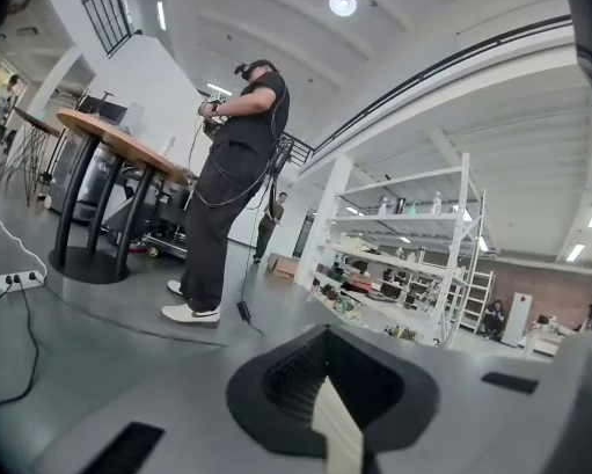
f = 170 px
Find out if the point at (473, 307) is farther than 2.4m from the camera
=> yes
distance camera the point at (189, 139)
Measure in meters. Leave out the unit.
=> 2.77
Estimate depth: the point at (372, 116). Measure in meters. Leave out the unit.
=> 2.08
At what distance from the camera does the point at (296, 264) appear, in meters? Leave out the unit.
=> 2.85
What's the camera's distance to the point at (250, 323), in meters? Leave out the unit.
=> 1.07
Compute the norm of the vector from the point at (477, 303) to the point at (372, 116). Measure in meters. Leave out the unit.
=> 5.67
